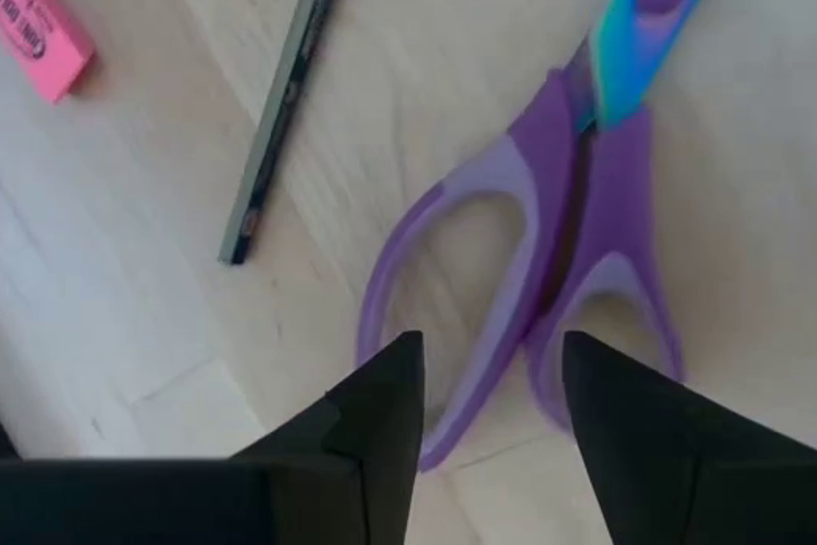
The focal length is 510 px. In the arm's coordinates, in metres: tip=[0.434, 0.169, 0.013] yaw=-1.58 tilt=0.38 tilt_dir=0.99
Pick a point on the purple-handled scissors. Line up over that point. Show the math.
Purple-handled scissors: at (590, 93)
Where the gripper would land: (501, 349)
Gap right in the picture ≈ 0.019 m
Gap up in the picture ≈ 0.054 m
Picture right, in the arm's axes = (cos(yaw), sin(yaw)) = (cos(-1.58), sin(-1.58)) = (-0.009, -1.000)
Picture up, in the arm's axes = (-sin(yaw), cos(yaw)) = (1.000, -0.009)
Move = gap right × picture right + gap up × picture up = 0.019 × (-0.009, -1.000) + 0.054 × (1.000, -0.009) = (0.054, -0.019) m
Target = tip + move = (0.434, 0.169) + (0.054, -0.019) = (0.488, 0.150) m
Length of the move = √(0.054² + (-0.019)²) = 0.057 m
Already lined up (within 0.02 m)? 0.057 ≥ 0.02, so no
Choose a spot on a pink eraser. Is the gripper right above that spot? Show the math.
Pink eraser: at (44, 36)
Where the gripper would land: (501, 349)
Gap right in the picture ≈ -0.126 m
Gap up in the picture ≈ 0.078 m
Picture right, in the arm's axes = (cos(yaw), sin(yaw)) = (cos(-1.58), sin(-1.58)) = (-0.009, -1.000)
Picture up, in the arm's axes = (-sin(yaw), cos(yaw)) = (1.000, -0.009)
Move = gap right × picture right + gap up × picture up = -0.126 × (-0.009, -1.000) + 0.078 × (1.000, -0.009) = (0.079, 0.125) m
Target = tip + move = (0.434, 0.169) + (0.079, 0.125) = (0.513, 0.294) m
Length of the move = √(0.079² + 0.125²) = 0.148 m
Lined up (within 0.02 m)? 0.148 ≥ 0.02, so no
